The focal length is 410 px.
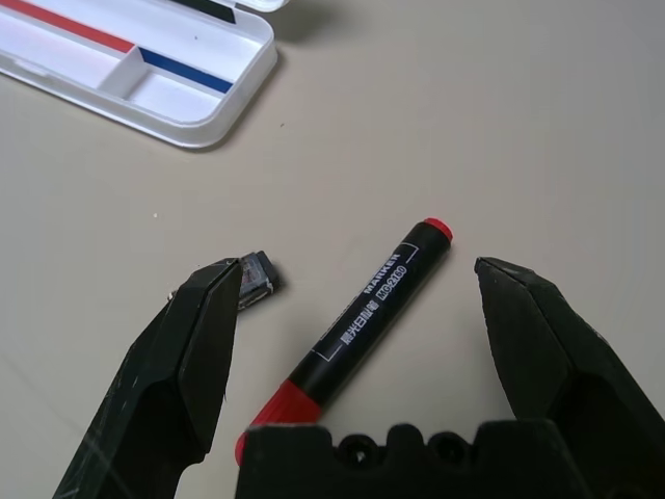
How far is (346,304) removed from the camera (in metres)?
0.170

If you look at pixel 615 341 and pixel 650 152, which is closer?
pixel 615 341

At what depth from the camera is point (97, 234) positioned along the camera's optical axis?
7.04 inches

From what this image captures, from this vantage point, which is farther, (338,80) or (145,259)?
(338,80)

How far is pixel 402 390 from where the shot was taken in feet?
0.512

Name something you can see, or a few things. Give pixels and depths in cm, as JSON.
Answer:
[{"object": "red marker", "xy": [353, 331], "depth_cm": 15.5}]

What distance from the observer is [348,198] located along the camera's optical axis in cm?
19.0

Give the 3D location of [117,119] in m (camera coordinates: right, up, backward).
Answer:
(-0.104, 0.065, -0.203)

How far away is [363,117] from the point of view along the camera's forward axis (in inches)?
8.25

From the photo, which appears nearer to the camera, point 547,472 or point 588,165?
point 547,472

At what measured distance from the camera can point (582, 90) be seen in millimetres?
222

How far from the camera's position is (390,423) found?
0.496 feet

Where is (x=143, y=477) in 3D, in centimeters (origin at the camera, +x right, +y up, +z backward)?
(-3.1, -3.9, -6.9)

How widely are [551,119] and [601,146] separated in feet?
0.091

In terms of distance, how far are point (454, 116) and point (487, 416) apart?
0.144 m

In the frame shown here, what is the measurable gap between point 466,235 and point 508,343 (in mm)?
90

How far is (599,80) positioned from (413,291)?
0.171 metres

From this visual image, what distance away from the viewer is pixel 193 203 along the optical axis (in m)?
0.188
